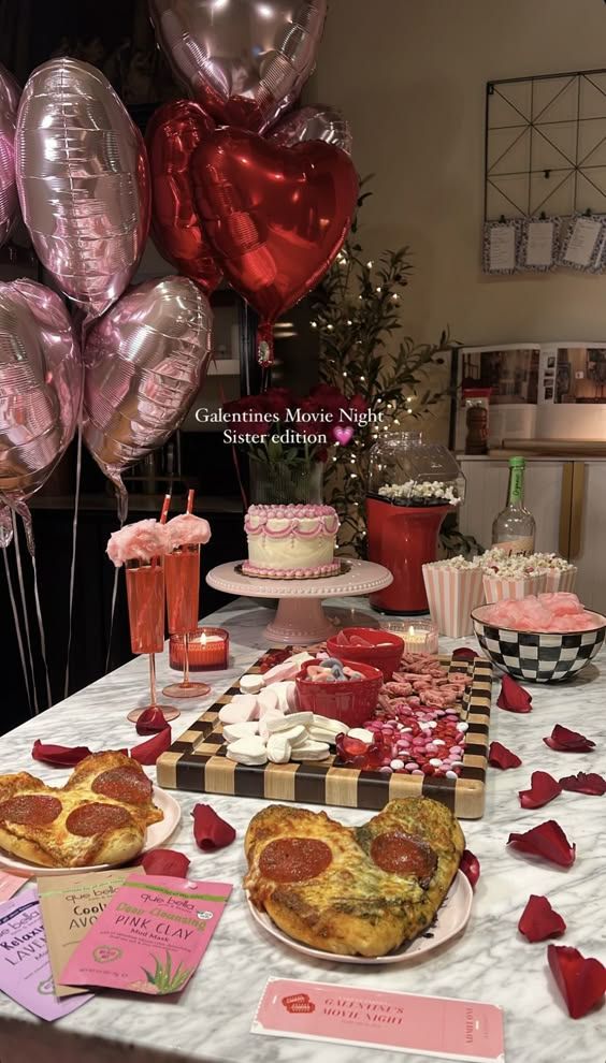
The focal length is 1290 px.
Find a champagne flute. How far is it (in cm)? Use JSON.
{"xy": [184, 608], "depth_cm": 172.5}
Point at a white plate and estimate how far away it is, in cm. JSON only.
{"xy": [407, 950], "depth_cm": 121.0}
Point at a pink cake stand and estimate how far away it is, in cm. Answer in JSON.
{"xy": [303, 598], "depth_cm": 203.3}
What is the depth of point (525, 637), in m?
1.757
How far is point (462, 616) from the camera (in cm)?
206.2
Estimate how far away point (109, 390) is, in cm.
186.1
